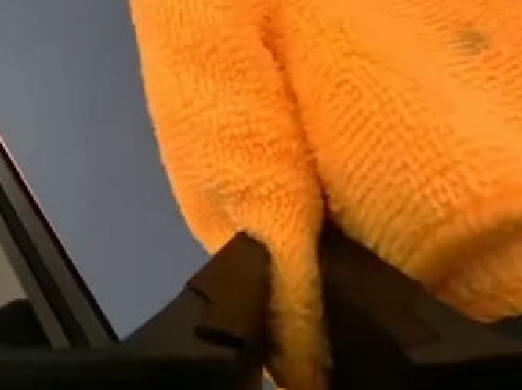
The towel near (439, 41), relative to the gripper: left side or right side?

right

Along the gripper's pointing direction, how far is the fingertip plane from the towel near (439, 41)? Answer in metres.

0.009 metres

